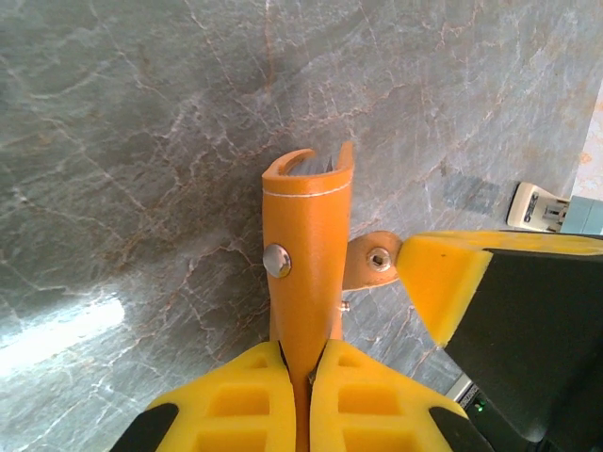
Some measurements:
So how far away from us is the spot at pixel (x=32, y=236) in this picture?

8.7cm

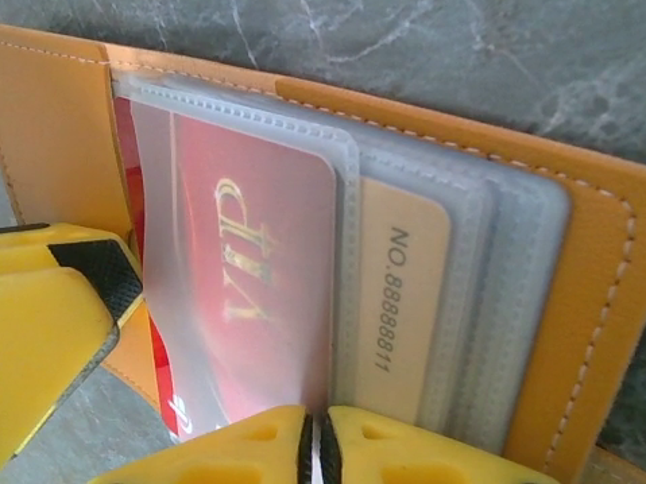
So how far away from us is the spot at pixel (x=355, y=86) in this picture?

7.8cm

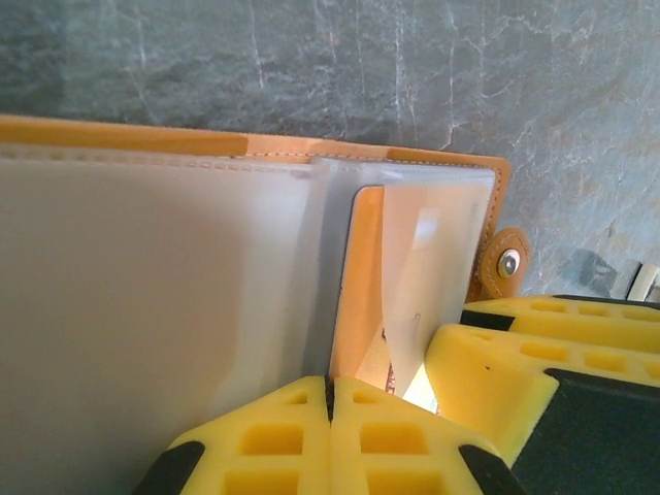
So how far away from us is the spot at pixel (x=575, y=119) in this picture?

16.8cm

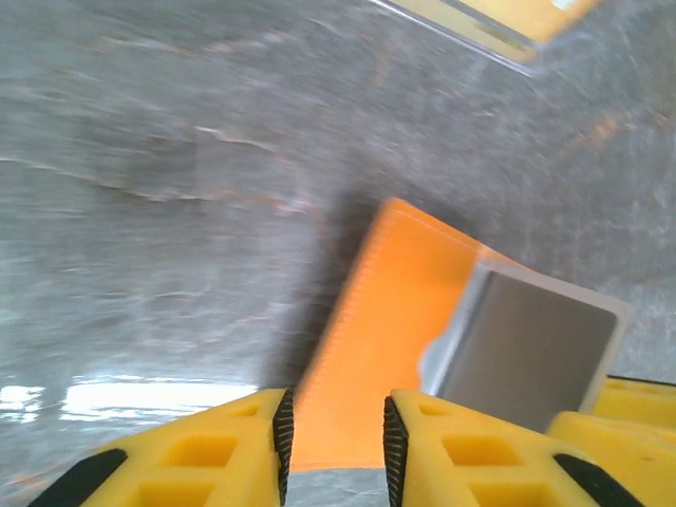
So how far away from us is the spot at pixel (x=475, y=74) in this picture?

16.3cm

